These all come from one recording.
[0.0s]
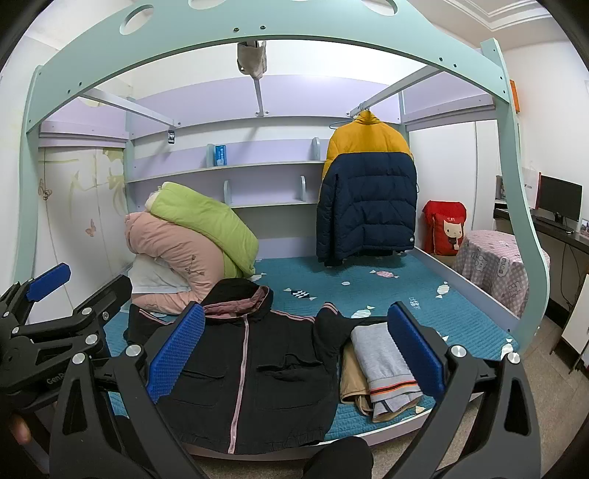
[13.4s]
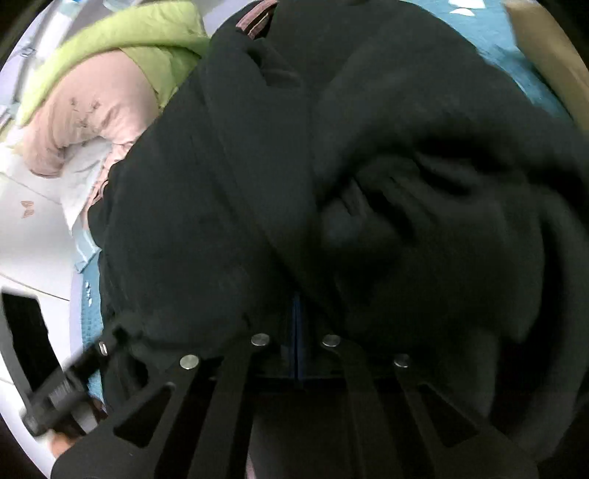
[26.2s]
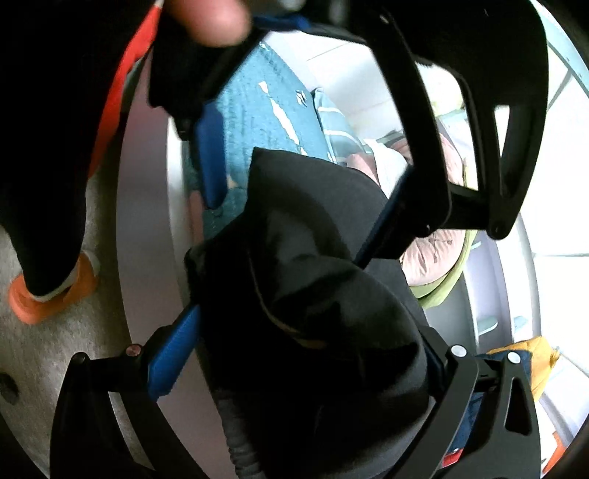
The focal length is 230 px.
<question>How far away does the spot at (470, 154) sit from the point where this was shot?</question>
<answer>3.4ft.</answer>
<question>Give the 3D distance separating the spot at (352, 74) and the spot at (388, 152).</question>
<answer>1.3ft.</answer>
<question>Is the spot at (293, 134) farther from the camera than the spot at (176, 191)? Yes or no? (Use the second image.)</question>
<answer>No.</answer>
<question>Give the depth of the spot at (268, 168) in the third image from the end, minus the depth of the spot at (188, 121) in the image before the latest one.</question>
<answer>4.0ft.</answer>
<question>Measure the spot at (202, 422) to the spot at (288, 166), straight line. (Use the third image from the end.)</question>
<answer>4.4ft.</answer>
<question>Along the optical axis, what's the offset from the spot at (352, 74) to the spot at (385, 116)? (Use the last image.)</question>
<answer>0.9ft.</answer>
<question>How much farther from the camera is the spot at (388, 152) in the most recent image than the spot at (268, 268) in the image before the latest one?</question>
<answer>2.0ft.</answer>
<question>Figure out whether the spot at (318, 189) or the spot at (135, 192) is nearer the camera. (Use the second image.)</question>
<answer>The spot at (318, 189).</answer>
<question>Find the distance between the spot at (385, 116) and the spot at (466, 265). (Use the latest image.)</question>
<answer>3.1ft.</answer>
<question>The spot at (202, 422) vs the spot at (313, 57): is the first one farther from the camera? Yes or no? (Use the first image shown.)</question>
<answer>No.</answer>
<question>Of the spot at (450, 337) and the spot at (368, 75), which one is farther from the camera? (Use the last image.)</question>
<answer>The spot at (450, 337).</answer>
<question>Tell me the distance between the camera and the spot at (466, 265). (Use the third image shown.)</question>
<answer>3.2ft.</answer>
